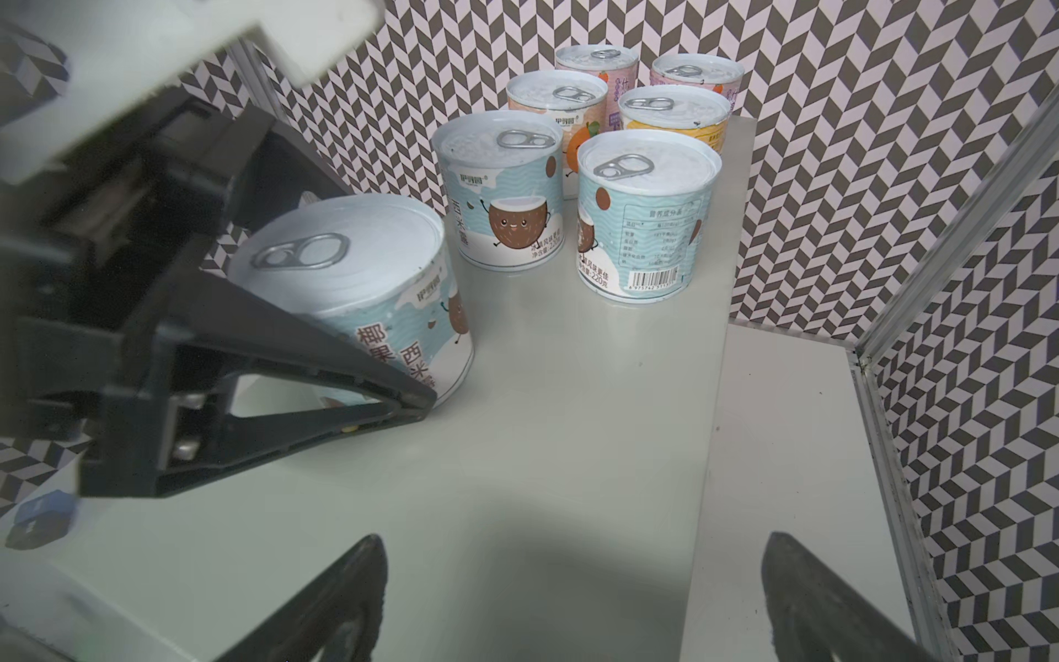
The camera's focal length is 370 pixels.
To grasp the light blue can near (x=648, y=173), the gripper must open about 6.6 cm.
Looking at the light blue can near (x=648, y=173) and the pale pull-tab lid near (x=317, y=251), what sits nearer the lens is the pale pull-tab lid.
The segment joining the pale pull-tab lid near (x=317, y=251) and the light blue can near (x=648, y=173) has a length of 14.8 cm.
